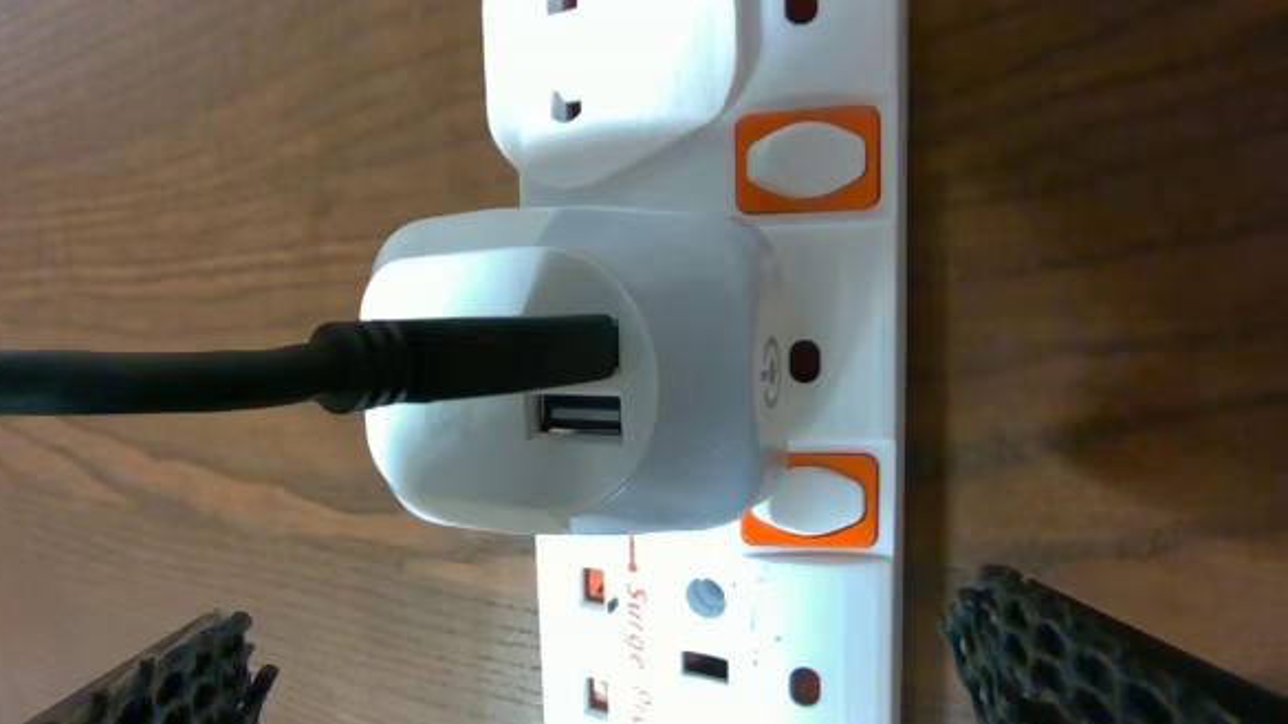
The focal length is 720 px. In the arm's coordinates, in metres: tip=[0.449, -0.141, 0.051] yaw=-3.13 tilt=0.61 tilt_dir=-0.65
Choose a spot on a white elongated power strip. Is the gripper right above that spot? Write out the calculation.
White elongated power strip: at (683, 106)
Going straight down, the gripper lands at: (675, 576)
Gap right in the image ≈ 0.003 m
Gap up in the image ≈ 0.079 m
Image right, in the arm's axes = (cos(yaw), sin(yaw)) = (cos(-3.13), sin(-3.13)) = (-1.000, -0.012)
Image up, in the arm's axes = (-sin(yaw), cos(yaw)) = (0.012, -1.000)
Move = gap right × image right + gap up × image up = 0.003 × (-1.000, -0.012) + 0.079 × (0.012, -1.000) = (-0.002, -0.079) m
New position = tip + move = (0.449, -0.141) + (-0.002, -0.079) = (0.447, -0.220) m
Length of the move = √((-0.002)² + (-0.079)²) = 0.079 m
Lined up (within 0.02 m)? 0.079 ≥ 0.02, so no
